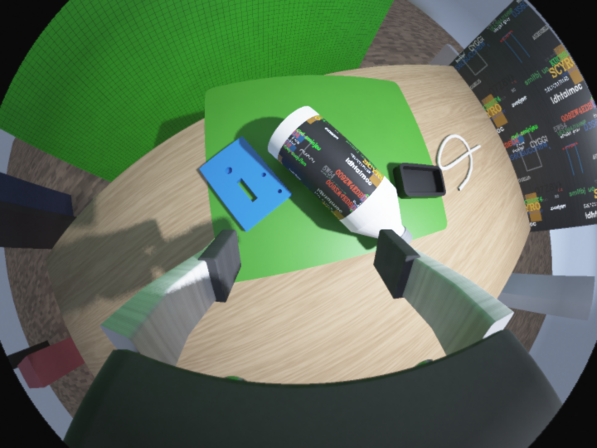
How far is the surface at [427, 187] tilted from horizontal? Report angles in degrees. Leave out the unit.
0
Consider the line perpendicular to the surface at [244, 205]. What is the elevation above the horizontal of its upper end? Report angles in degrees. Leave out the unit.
90
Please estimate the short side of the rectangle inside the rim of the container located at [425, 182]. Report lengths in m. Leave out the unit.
0.04
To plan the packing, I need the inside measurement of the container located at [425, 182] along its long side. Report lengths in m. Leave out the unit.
0.08
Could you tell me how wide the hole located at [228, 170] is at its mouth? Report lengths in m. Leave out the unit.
0.01
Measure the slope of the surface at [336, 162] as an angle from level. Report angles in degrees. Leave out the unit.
16
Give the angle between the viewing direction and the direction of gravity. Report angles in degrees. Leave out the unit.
9
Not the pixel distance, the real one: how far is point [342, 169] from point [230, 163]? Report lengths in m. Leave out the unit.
0.13
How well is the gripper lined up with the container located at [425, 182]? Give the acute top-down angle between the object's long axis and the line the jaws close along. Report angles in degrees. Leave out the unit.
5
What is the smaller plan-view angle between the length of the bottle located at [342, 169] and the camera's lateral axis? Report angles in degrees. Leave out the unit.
44
